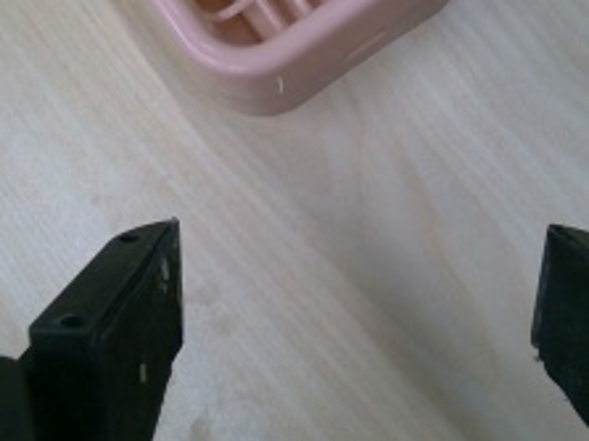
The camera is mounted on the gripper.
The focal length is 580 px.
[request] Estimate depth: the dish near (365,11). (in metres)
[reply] 0.139
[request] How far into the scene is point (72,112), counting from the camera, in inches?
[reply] 7.0
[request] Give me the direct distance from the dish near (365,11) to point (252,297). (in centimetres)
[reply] 8.5
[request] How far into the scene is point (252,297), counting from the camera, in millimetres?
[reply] 169
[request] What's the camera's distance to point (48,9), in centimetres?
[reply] 18.0
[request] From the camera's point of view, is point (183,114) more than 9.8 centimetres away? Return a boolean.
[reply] true
